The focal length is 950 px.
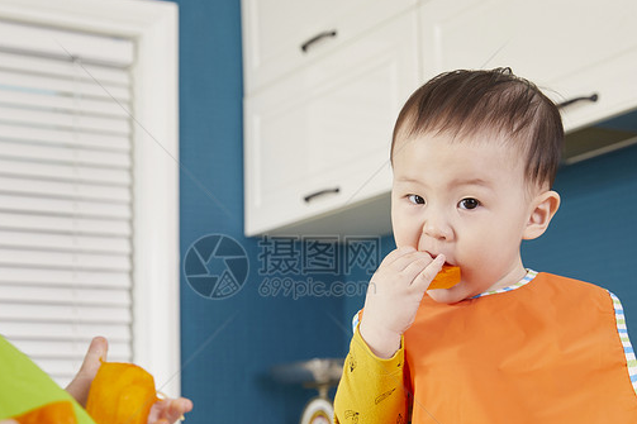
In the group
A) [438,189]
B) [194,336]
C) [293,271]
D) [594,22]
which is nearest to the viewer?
[438,189]

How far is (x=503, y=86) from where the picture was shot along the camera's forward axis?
39.5 inches

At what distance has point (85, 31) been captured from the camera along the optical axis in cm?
276

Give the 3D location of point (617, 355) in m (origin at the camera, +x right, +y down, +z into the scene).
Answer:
(0.29, 0.14, 0.93)

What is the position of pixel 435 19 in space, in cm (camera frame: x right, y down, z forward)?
(26, -43, 214)

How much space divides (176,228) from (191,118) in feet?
1.14

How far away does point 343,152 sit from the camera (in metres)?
2.37

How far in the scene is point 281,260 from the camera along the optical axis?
3.84 feet

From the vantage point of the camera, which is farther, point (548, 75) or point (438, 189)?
point (548, 75)

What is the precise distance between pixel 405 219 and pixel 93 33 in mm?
2044

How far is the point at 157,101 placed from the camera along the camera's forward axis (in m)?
2.79

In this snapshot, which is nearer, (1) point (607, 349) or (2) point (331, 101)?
(1) point (607, 349)

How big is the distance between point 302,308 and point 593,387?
73.4 inches

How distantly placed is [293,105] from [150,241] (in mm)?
570

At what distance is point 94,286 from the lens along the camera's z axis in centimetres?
268

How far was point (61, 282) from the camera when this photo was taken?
265 cm

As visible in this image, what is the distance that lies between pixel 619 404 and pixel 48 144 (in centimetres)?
211

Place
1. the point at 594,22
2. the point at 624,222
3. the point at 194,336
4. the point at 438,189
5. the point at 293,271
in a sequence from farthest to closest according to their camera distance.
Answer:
1. the point at 194,336
2. the point at 624,222
3. the point at 594,22
4. the point at 293,271
5. the point at 438,189

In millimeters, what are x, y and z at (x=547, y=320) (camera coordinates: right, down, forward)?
(234, 112, 972)

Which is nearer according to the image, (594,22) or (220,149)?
(594,22)

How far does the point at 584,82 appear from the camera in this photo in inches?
69.6

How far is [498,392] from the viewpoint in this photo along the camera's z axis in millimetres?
908

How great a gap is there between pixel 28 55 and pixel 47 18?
0.39ft
